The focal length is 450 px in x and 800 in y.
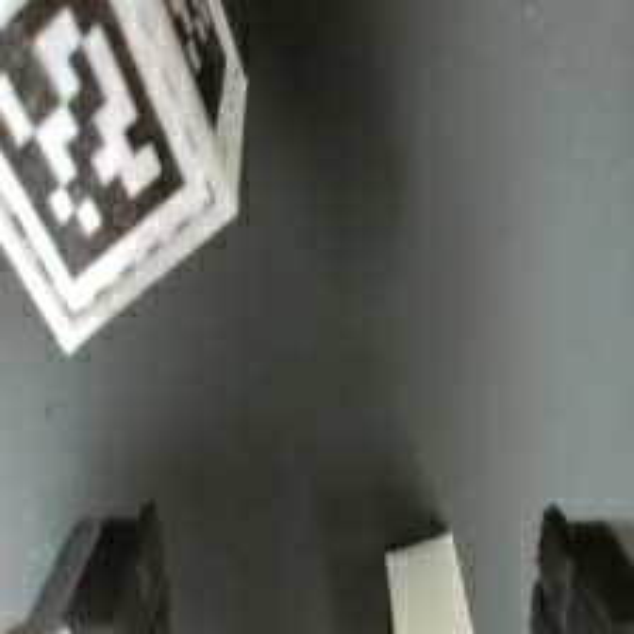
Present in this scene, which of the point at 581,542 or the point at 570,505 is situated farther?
the point at 570,505

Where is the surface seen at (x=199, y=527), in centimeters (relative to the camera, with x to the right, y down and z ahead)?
(-3.5, 3.5, 13.0)

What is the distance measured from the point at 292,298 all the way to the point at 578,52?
68 millimetres

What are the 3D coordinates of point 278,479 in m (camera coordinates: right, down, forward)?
(-0.012, 0.027, 0.126)

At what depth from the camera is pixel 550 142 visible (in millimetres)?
99

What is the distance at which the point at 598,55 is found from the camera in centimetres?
9.3

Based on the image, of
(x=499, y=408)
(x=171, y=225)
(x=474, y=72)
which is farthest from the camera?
(x=499, y=408)

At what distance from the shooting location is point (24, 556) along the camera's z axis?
0.420ft

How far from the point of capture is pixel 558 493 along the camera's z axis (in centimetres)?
13.8

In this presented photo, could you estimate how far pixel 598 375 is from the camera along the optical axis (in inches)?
4.83

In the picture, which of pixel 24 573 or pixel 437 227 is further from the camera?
pixel 24 573

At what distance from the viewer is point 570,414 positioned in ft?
0.416

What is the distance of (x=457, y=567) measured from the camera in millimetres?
134

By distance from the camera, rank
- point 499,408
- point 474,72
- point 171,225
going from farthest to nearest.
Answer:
point 499,408, point 474,72, point 171,225

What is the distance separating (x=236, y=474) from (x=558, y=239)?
8.9 centimetres

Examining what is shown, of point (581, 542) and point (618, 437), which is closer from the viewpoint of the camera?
point (581, 542)

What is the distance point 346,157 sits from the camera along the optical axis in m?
0.096

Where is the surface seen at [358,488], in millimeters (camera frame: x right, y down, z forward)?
(11, 29, 130)

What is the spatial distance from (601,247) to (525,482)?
46mm

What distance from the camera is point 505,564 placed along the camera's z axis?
0.483 feet

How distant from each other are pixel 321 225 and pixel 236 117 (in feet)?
0.099

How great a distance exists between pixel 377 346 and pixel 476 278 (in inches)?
1.01

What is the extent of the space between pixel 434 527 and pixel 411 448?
0.072 ft
